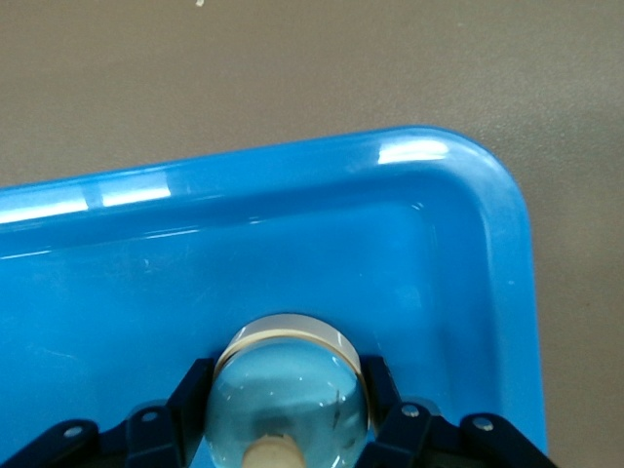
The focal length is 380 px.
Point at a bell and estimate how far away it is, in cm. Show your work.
Position in the image: (289, 391)
Edges: (211, 390), (367, 390)
Size in the image = 367 - 211 = 156 px
Actual size ≈ 5.5 cm
Depth = focal length · actual size / size in the image = 380 · 5.5 / 156 = 13.4 cm
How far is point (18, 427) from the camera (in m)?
0.17
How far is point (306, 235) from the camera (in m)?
0.15
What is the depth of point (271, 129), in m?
0.15
